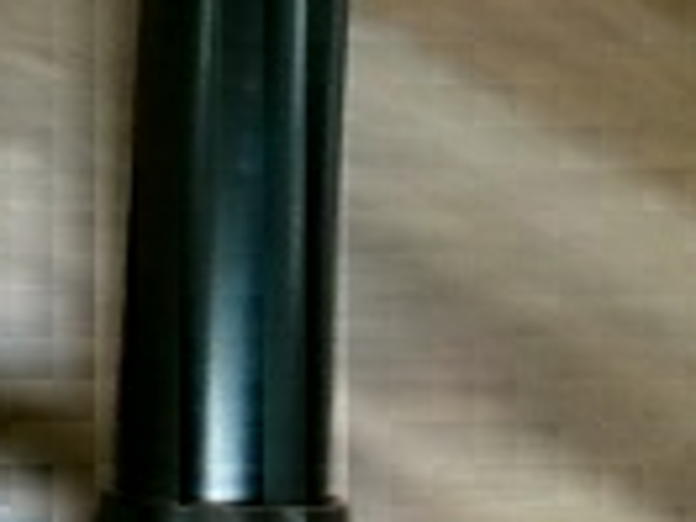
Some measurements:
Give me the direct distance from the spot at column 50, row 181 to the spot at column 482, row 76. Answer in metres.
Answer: Approx. 0.064 metres
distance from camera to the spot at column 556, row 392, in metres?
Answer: Approx. 0.240 metres
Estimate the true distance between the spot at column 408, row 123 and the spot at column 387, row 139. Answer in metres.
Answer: Approx. 0.004 metres
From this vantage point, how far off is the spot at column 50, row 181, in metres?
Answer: Approx. 0.219 metres
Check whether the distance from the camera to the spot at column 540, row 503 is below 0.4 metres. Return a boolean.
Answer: True
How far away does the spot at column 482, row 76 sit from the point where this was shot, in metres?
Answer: Approx. 0.236 metres
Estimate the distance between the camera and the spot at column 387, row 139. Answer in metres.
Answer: Approx. 0.233 metres
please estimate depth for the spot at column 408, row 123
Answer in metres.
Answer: Approx. 0.234 metres
